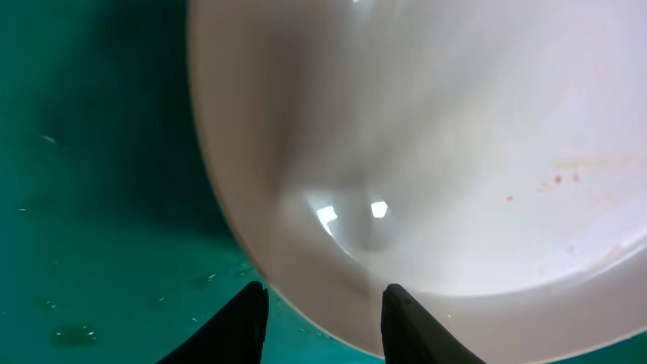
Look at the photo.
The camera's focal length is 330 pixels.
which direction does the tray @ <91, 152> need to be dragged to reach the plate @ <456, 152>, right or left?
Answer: Right.
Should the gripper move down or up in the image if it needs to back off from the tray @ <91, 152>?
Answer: Down.
